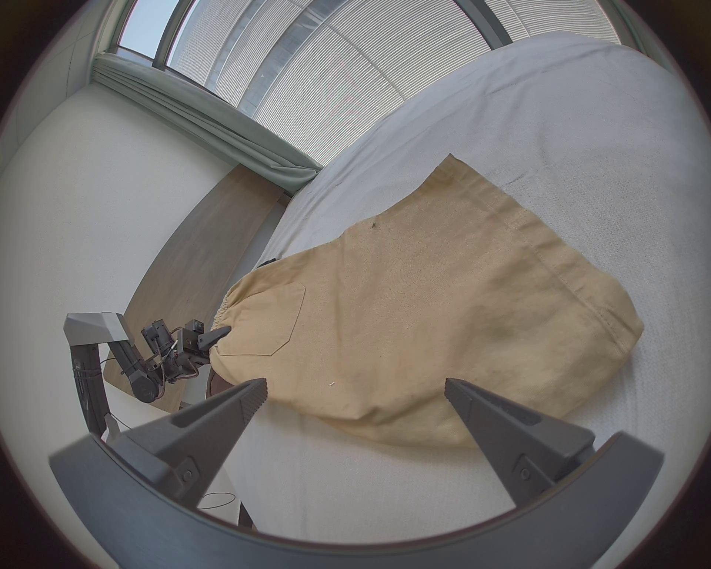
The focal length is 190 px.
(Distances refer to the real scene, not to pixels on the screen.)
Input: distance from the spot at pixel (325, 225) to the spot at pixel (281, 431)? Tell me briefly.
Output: Straight line: 41.6 centimeters.
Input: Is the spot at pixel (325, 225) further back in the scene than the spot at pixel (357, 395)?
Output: yes
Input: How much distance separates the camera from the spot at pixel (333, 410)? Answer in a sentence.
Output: It's 14.0 centimeters away.
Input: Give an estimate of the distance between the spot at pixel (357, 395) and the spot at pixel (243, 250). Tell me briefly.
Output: Straight line: 110.5 centimeters.
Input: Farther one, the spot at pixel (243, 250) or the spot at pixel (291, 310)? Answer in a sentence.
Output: That's the spot at pixel (243, 250).
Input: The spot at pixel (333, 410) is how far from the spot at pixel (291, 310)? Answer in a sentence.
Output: They're about 15.5 centimeters apart.
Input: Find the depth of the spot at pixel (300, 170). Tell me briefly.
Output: Maybe 109.9 centimeters.
